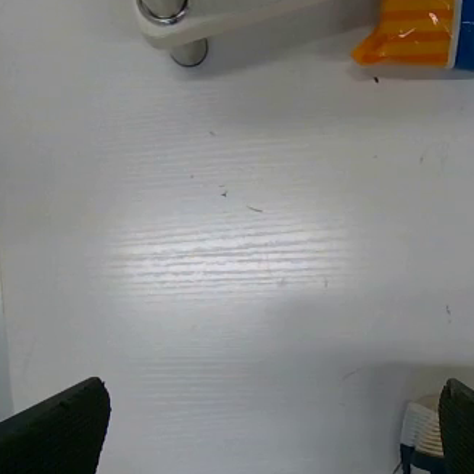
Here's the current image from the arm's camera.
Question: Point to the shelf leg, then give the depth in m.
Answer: [171, 2], 0.291 meters

